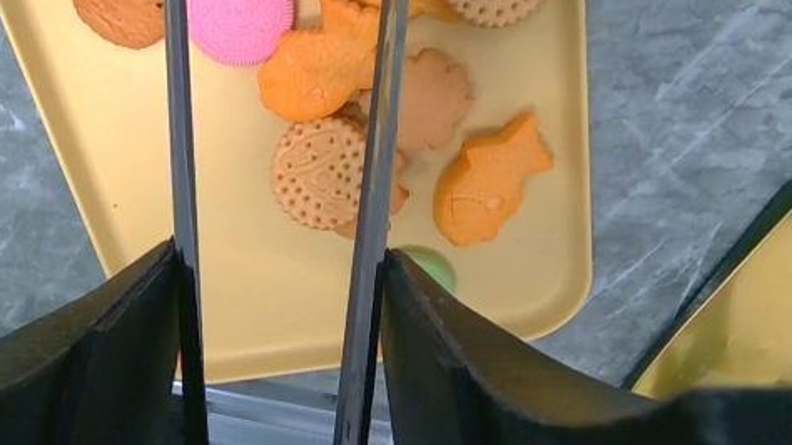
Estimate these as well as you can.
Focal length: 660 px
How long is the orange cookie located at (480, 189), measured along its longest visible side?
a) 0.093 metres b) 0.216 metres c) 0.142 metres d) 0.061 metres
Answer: d
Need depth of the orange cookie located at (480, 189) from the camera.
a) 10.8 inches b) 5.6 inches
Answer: a
